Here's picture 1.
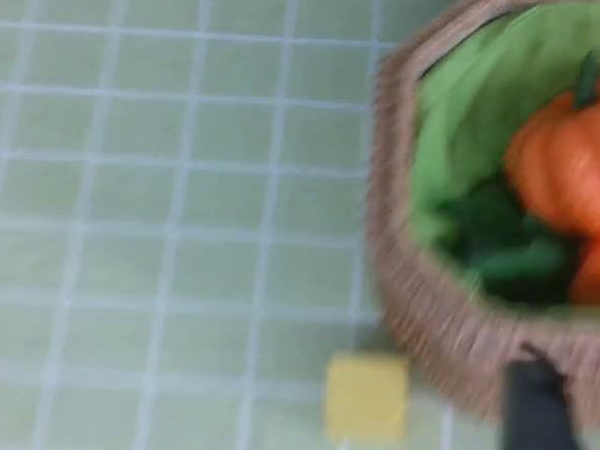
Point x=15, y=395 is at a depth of 46 cm.
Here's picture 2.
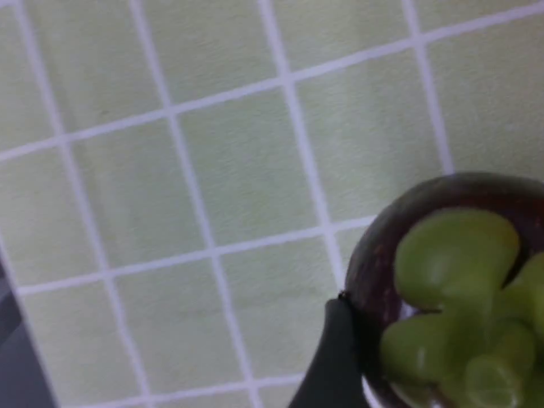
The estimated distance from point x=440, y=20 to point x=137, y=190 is 11 cm.
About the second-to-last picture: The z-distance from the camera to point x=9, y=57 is 53 cm.
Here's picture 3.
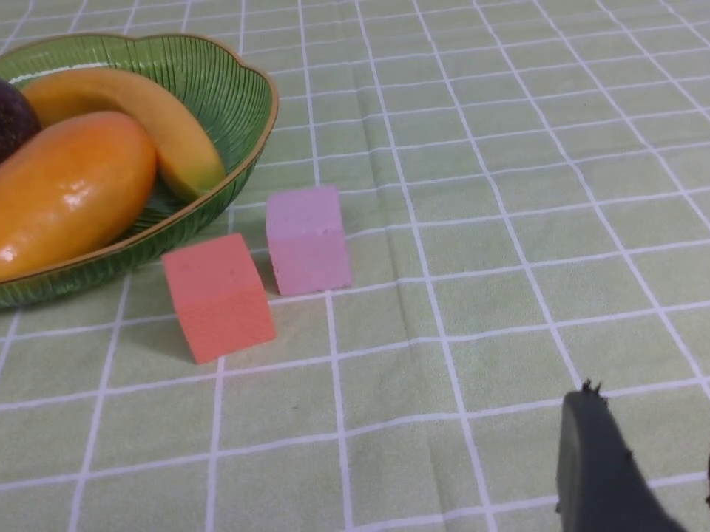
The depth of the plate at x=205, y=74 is 43 cm.
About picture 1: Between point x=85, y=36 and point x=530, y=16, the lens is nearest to point x=530, y=16.
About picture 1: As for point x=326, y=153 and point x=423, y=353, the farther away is point x=326, y=153.
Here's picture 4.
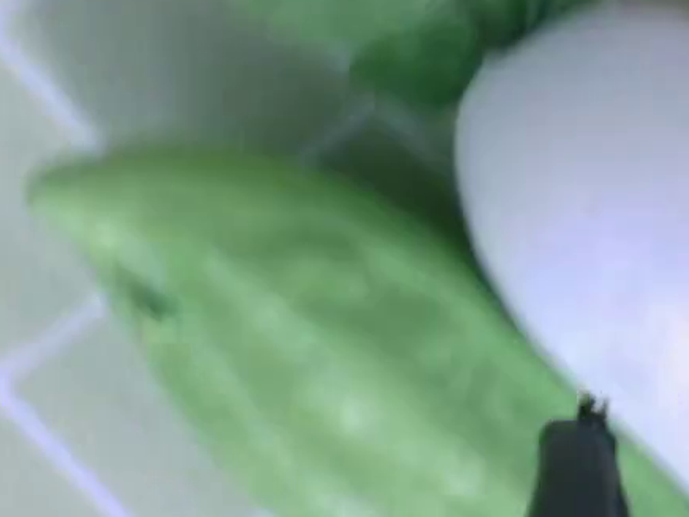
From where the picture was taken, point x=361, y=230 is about 20 cm away.
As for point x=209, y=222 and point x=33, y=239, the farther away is point x=33, y=239.
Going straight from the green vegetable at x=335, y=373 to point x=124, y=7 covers 7 cm.
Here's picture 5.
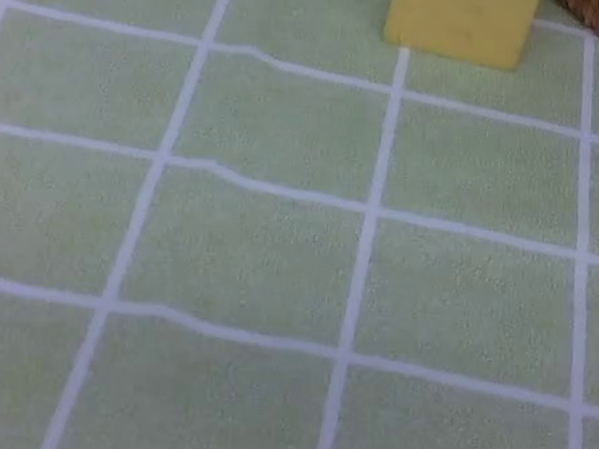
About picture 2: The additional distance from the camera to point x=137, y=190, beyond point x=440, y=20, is 3 cm.
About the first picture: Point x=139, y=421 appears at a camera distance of 45 cm.
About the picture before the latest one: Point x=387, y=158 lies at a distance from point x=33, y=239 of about 6 cm.
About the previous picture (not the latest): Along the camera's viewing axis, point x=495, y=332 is 21 cm out.
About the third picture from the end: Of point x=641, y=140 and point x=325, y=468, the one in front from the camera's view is point x=325, y=468.
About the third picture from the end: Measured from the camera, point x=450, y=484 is 24 cm away.
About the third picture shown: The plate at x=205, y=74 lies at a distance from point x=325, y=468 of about 28 cm.
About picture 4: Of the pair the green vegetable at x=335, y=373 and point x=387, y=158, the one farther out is point x=387, y=158.
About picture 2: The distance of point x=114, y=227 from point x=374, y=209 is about 9 cm.
